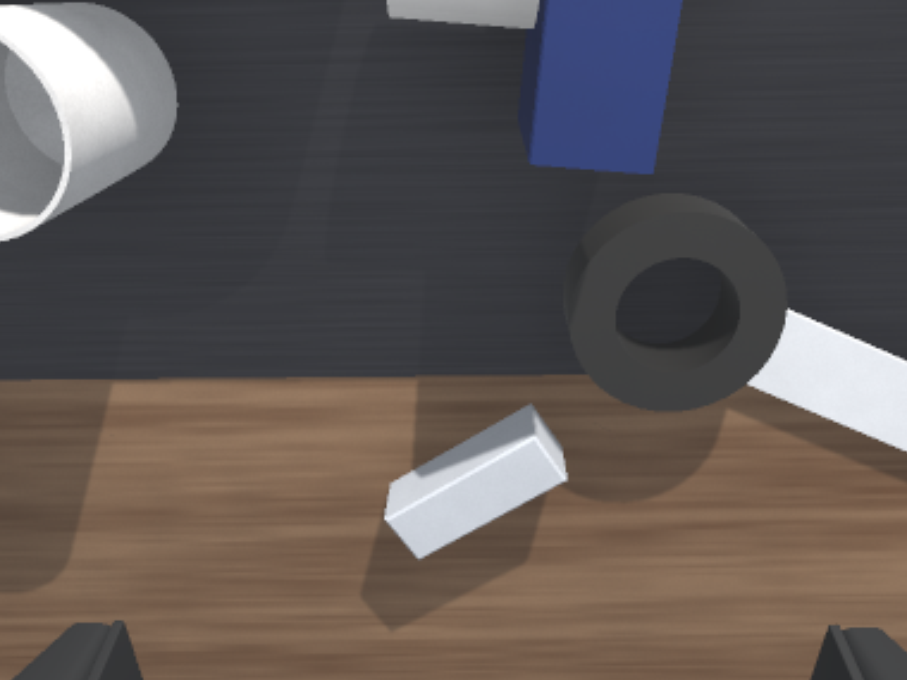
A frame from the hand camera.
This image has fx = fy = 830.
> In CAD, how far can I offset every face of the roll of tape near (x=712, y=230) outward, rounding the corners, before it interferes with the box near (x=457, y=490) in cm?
2.2 centimetres
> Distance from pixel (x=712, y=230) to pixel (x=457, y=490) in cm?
9.9 centimetres
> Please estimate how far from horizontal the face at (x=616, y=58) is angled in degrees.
0°
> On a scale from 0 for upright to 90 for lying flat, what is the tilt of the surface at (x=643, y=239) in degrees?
89°
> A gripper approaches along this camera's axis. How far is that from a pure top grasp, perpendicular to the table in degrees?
24°
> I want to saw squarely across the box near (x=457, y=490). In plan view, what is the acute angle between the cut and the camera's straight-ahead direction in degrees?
34°
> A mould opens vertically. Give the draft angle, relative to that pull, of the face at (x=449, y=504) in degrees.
89°
